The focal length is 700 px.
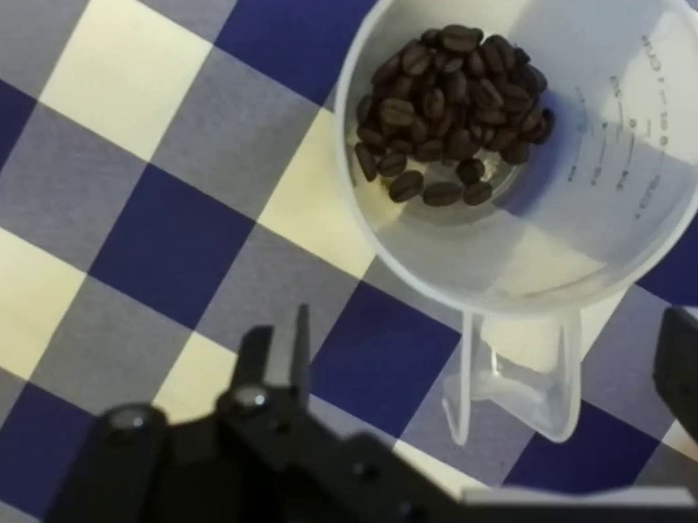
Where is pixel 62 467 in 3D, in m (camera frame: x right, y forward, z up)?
(-0.099, 0.243, -0.071)

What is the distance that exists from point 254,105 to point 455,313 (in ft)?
0.32

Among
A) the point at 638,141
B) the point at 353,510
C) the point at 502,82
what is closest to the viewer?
the point at 353,510

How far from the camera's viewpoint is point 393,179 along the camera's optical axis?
0.23m

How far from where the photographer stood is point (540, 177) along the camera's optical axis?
0.23 meters

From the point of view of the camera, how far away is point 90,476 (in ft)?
0.33

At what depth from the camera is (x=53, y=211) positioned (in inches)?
9.16

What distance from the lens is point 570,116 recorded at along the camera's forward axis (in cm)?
20.7

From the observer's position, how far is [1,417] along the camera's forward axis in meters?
0.24

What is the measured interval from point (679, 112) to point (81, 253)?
18.3cm

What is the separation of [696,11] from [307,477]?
21.1 cm

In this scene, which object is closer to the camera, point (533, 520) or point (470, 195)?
point (533, 520)

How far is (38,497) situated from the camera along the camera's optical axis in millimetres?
244

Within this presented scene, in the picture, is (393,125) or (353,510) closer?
(353,510)

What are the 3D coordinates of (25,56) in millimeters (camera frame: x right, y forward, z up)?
(-104, 227, 66)

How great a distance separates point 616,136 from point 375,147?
0.244ft

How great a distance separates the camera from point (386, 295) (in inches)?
9.41

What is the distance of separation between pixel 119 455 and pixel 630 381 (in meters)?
0.19

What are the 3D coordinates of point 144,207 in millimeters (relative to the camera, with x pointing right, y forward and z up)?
(-68, 233, 18)

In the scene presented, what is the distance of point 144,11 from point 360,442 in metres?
0.18

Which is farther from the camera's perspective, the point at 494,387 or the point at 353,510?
the point at 494,387

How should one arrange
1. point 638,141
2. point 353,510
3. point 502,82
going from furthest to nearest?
point 502,82, point 638,141, point 353,510

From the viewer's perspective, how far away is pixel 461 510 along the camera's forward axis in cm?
8.8
